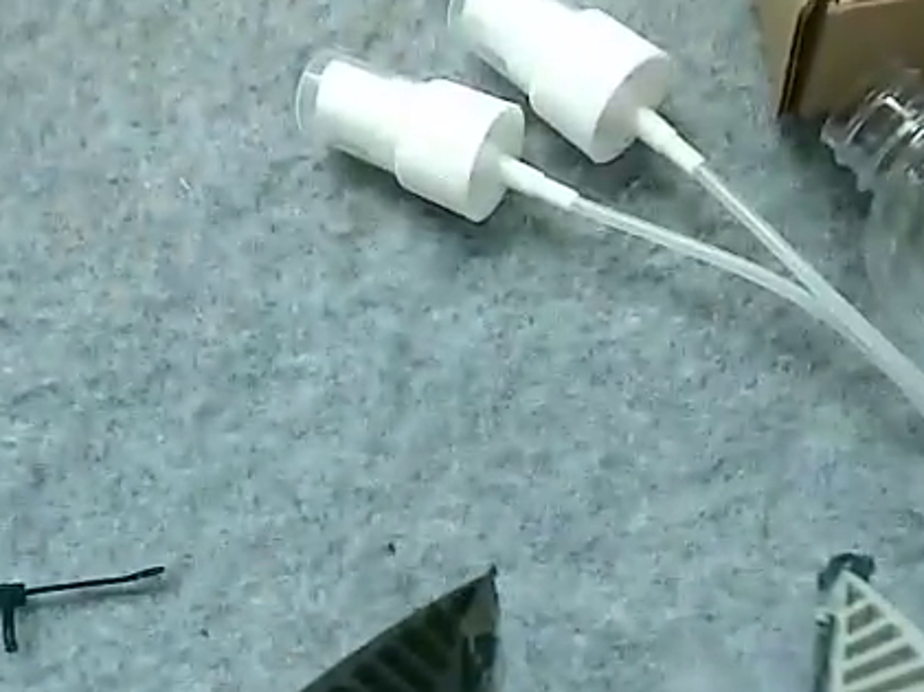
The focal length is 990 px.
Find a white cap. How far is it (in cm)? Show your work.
Position in the image: (446, 137)
Opposite edges: (388, 171), (425, 82)
Size in pixels = √((425 - 388)² + (171 - 82)²) = 96 px
Physical size ≈ 1.8 cm
Distance = focal length × physical size / size in pixels = 990 × 1.8 / 96 = 18.6 cm
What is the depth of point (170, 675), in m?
0.203
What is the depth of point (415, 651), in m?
0.121
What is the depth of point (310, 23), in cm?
21.0
